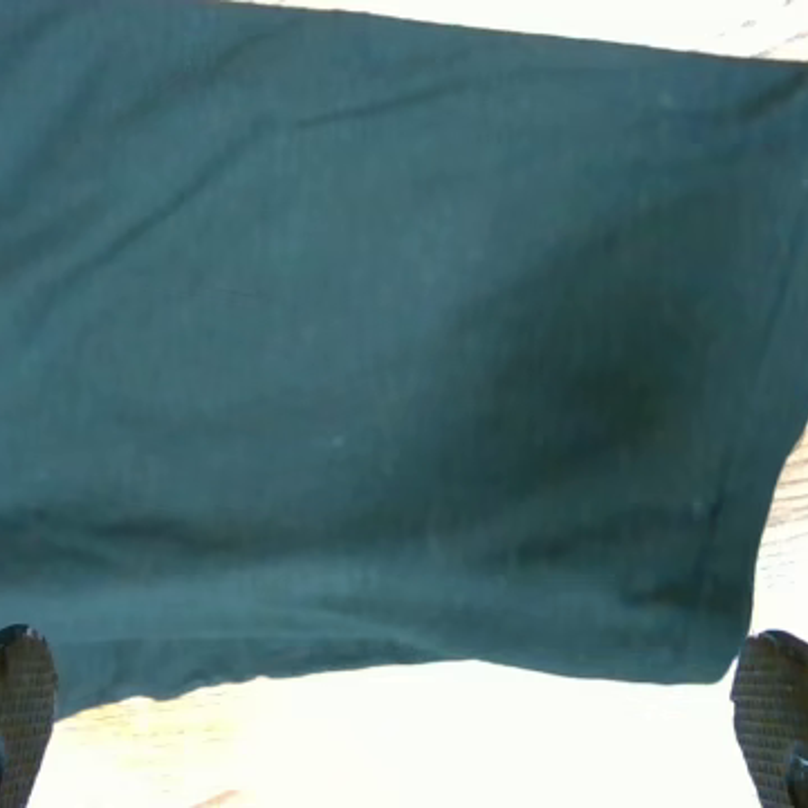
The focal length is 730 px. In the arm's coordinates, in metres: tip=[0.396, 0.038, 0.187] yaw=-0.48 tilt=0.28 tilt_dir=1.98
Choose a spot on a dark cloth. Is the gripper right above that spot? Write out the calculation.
Dark cloth: at (261, 333)
Going straight down, the gripper lands at: (506, 367)
Error right in the image ≈ -0.100 m
Error up in the image ≈ 0.009 m
Image right, in the arm's axes = (cos(yaw), sin(yaw)) = (cos(-0.48), sin(-0.48)) = (0.887, -0.462)
Image up, in the arm's axes = (-sin(yaw), cos(yaw)) = (0.462, 0.887)
Move = error right × image right + error up × image up = -0.100 × (0.887, -0.462) + 0.009 × (0.462, 0.887) = (-0.085, 0.054) m
Goal = tip + move = (0.396, 0.038) + (-0.085, 0.054) = (0.311, 0.092) m
Length of the move = √((-0.085)² + 0.054²) = 0.101 m
Lined up (within 0.02 m)? 0.101 ≥ 0.02, so no
